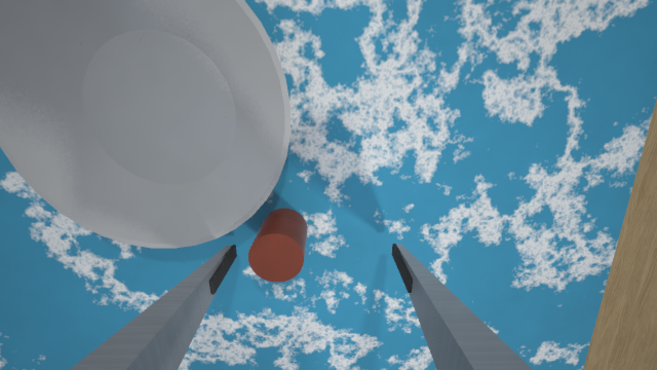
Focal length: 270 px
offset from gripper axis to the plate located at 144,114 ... 0.093 metres left / 0.078 metres up
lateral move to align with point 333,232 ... 0.012 metres right
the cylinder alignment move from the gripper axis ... 0.017 metres left / 0.013 metres up
